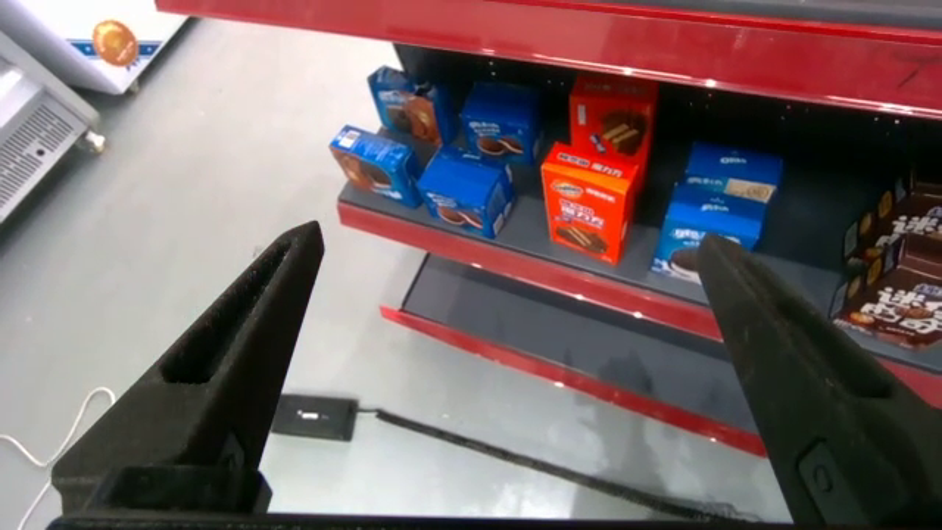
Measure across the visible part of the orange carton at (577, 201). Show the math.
True size ≈ 10.4 cm
Endpoints: (545, 192), (630, 216)
Size in pixels = √((630 - 545)² + (216 - 192)²) = 88 px
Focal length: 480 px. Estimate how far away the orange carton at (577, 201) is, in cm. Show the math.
Distance = focal length × true size / size in pixels = 480 × 10.4 / 88 = 56.7 cm
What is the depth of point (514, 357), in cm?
110.3
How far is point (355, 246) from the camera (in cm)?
135.8
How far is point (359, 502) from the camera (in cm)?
109.4
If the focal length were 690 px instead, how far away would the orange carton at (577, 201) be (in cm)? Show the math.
Distance = focal length × true size / size in pixels = 690 × 10.4 / 88 = 81.5 cm
